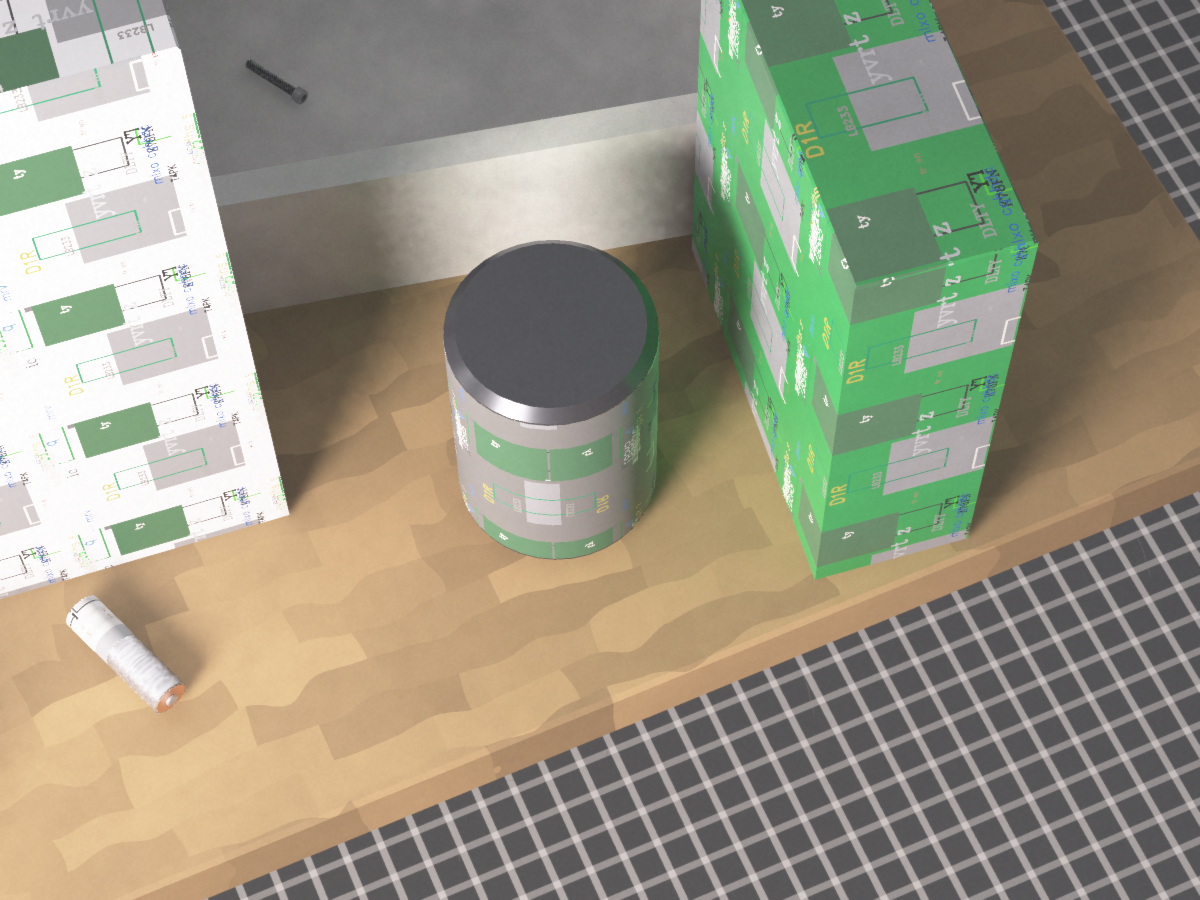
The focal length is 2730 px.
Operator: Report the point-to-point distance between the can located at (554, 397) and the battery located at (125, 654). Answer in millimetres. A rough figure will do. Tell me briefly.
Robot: Around 190 millimeters.
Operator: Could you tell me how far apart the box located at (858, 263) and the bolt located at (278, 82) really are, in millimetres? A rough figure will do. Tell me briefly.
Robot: It comes to 357 millimeters.
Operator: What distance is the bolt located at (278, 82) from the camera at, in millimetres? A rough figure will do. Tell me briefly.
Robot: About 1110 millimeters from the camera.
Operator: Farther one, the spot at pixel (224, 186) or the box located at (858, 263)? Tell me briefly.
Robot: The spot at pixel (224, 186).
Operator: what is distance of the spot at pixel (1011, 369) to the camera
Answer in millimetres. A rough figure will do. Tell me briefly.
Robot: Around 1051 millimeters.
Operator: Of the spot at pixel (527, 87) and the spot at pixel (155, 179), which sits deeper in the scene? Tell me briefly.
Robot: I think the spot at pixel (527, 87).
